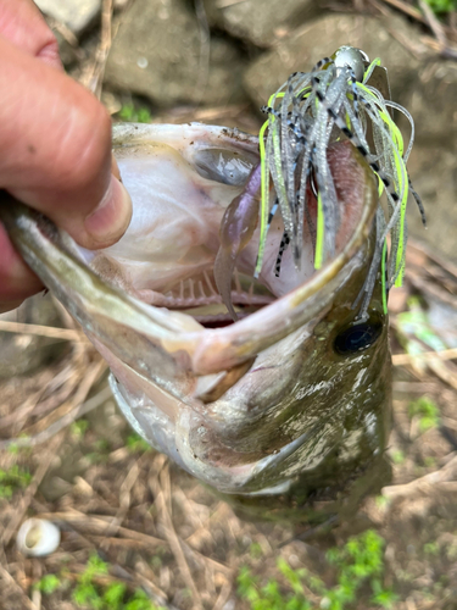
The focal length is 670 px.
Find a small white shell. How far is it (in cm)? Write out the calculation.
Position in the image: (38, 537)
Edge pixels: (16, 539), (59, 536)
Size in the image = √((59 − 16)² + (539 − 536)²) = 43 px
True size ≈ 2.6 cm
Distance from the camera = focal length × true size ÷ size in the image = 670 × 2.6 ÷ 43 = 40.5 cm
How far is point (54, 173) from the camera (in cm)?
15.4
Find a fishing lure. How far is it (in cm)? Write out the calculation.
Position in the image: (308, 164)
Edge pixels: (325, 59), (360, 315)
Size in the image = √((360 − 325)² + (315 − 59)²) = 258 px
True size ≈ 7.3 cm
Distance from the camera = focal length × true size ÷ size in the image = 670 × 7.3 ÷ 258 = 19.0 cm
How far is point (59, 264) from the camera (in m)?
0.173
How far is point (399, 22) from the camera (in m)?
0.439
